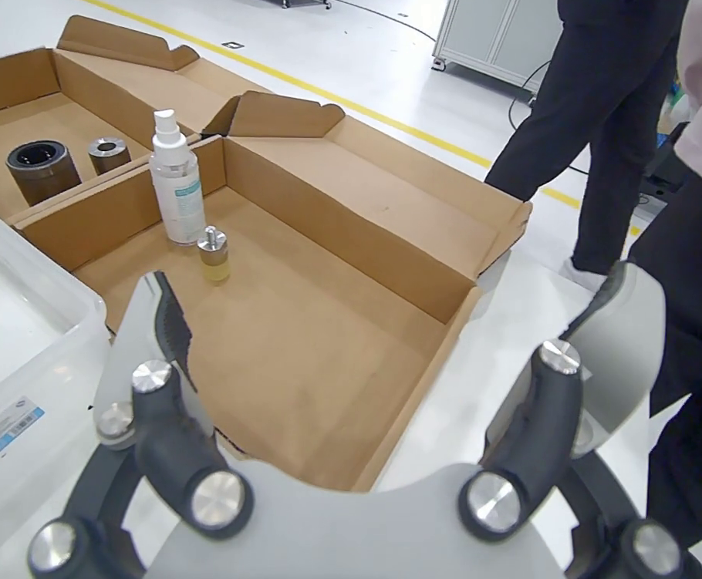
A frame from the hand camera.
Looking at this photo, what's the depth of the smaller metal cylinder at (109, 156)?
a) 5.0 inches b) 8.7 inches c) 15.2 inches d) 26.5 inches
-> c
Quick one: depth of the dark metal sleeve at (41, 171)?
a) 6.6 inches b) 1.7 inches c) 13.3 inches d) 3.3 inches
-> c
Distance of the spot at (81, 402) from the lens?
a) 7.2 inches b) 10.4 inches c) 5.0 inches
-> b
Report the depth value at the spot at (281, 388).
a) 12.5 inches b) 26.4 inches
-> a
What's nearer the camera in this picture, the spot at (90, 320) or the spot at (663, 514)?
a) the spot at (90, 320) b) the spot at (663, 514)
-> a
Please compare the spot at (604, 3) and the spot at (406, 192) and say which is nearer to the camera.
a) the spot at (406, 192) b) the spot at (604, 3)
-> a
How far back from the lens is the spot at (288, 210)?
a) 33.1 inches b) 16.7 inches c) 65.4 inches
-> b
